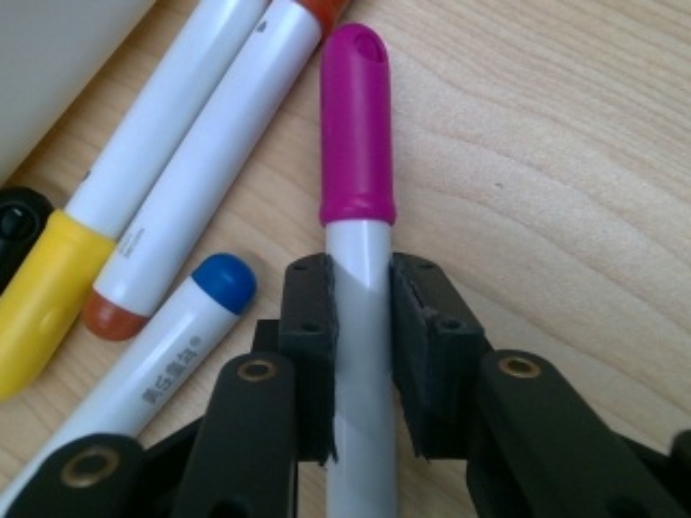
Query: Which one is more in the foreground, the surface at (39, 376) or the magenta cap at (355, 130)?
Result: The magenta cap at (355, 130).
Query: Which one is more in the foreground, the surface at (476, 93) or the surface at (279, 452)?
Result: The surface at (279, 452).
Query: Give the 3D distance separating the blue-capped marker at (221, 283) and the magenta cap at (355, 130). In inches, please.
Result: 1.7 inches.
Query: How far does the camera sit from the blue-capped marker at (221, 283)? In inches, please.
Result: 4.0 inches.
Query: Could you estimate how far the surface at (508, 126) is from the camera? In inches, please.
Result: 4.6 inches.
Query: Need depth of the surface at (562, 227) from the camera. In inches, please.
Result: 4.4 inches.
